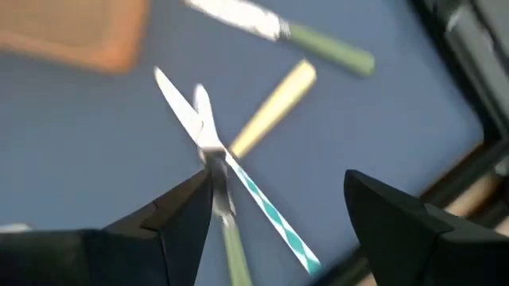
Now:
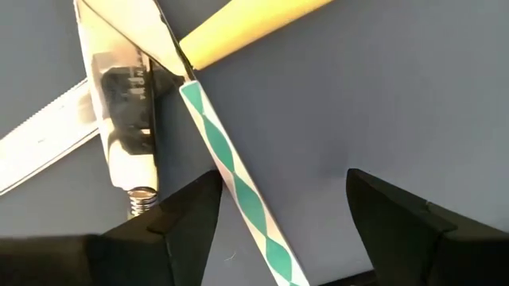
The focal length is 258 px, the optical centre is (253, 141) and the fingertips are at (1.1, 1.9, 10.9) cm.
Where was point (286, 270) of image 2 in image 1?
[300, 248]
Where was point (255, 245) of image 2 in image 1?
[278, 233]
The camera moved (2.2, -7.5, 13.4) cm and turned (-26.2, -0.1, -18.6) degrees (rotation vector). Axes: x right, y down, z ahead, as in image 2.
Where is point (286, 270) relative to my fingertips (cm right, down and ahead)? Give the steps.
Same point in image 1: (300, 248)
Lens distortion: small
With the camera's turn undone = (300, 248) rotated by (26.2, 0.1, 18.6) degrees = (281, 135)
Parallax in y = 135 - 270 = -135 px
Pixels from centre = 135 - 141 = -6 px
Depth = (focal length · move down - pixels from centre · move ahead) / parallax = (258 · (-7.5) - (-6) · 13.4) / (-135) = (-1935 - (-80.4)) / (-135) = -1854.6 / (-135) = 13.7 cm
Right of the camera = (x - centre x) · depth / focal length = (286 - 253) · 13.7 / 258 = 1.8 cm
Down from the camera = (y - centre y) · depth / focal length = (270 - 141) · 13.7 / 258 = 6.8 cm
From the fingertips = (right, down, depth) - fingertips = (1.8, 6.8, 13.7) - (1.1, 1.9, 10.9) = (0.7, 4.9, 2.8) cm
Between the fingers? no
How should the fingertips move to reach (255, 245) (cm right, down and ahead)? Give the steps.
Same point in image 1: (278, 233)
Lens distortion: small
With the camera's turn undone = (278, 233) rotated by (26.2, 0.1, 18.6) degrees = (267, 116)
Parallax in y = 116 - 245 = -129 px
Pixels from centre = 116 - 141 = -25 px
Depth = (focal length · move down - pixels from centre · move ahead) / parallax = (258 · (-7.5) - (-25) · 13.4) / (-129) = (-1935 - (-335)) / (-129) = -1600 / (-129) = 12.4 cm
Right of the camera = (x - centre x) · depth / focal length = (255 - 253) · 12.4 / 258 = 0.1 cm
Down from the camera = (y - centre y) · depth / focal length = (245 - 141) · 12.4 / 258 = 5.0 cm
From the fingertips = (right, down, depth) - fingertips = (0.1, 5.0, 12.4) - (1.1, 1.9, 10.9) = (-1.0, 3.1, 1.5) cm
Between the fingers? no
